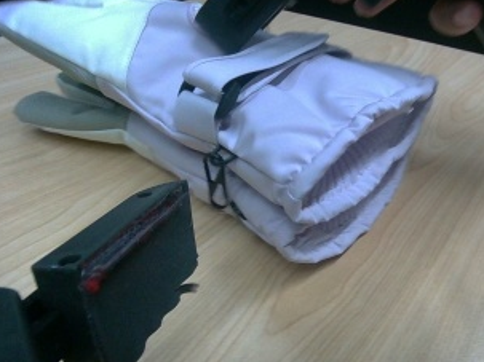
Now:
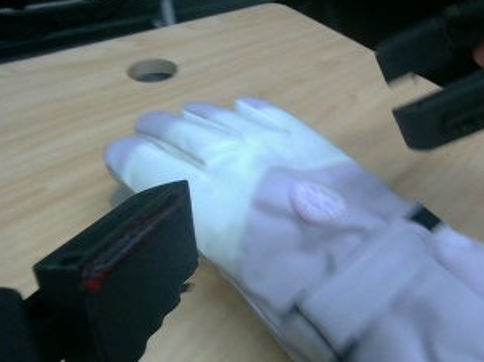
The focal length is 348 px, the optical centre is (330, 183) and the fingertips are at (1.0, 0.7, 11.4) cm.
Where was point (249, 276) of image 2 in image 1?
[138, 80]
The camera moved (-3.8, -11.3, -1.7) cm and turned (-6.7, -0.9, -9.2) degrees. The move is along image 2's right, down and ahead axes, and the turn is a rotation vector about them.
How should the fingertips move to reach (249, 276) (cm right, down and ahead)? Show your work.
In image 1: (138, 80)
Lens distortion: small
Without the rotation = (138, 80) rotated by (6.7, 0.9, 9.2) degrees = (159, 4)
Parallax in y = 4 - 276 = -272 px
Pixels from centre = 4 - 183 = -179 px
Depth = (focal length * move down - pixels from centre * move ahead) / parallax = (348 * (-11.3) - (-179) * (-1.7)) / (-272) = (-3932.4 - 304.3) / (-272) = -4236.7 / (-272) = 15.6 cm
Right of the camera = (x - centre x) * depth / focal length = (249 - 330) * 15.6 / 348 = -3.6 cm
Down from the camera = (y - centre y) * depth / focal length = (276 - 183) * 15.6 / 348 = 4.2 cm
Offset = (right, down, depth) - fingertips = (-3.6, 4.2, 15.6) - (1.0, 0.7, 11.4) = (-4.6, 3.5, 4.2) cm
Between the fingers? no
